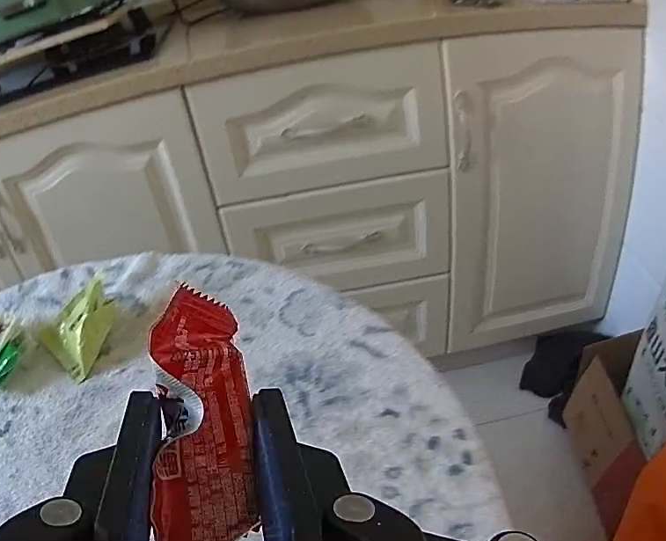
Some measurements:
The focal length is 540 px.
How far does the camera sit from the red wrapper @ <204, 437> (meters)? 0.110 meters
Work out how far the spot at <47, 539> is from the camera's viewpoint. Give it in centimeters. 6.4 centimeters
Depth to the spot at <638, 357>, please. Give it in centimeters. 83.5 centimeters
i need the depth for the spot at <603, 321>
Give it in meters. 1.188 meters
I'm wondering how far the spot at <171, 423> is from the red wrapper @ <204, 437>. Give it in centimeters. 0.8 centimeters
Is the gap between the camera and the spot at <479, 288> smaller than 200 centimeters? Yes
